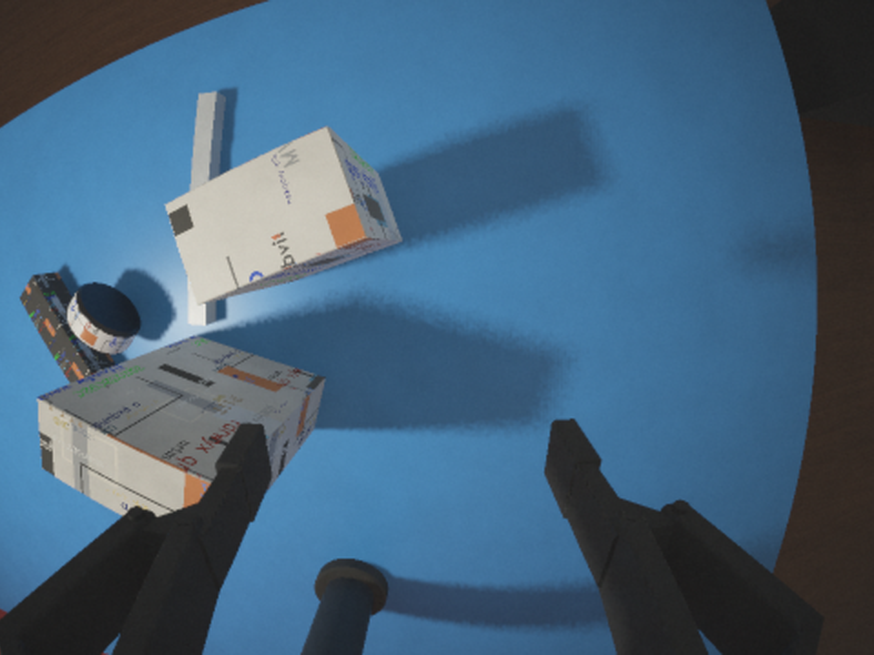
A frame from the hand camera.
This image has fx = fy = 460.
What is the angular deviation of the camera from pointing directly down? 10°
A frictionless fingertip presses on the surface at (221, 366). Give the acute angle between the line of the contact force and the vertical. 90°
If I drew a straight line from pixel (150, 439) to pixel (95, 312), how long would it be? 9 in
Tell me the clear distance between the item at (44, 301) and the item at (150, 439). 4 in
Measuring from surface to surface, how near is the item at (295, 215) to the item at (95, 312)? 7 in
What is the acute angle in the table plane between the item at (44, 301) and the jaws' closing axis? 52°
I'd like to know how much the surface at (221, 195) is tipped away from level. 0°
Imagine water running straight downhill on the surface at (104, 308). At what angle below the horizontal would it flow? 90°
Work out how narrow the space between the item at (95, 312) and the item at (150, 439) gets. 2 in
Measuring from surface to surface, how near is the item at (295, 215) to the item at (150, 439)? 3 in
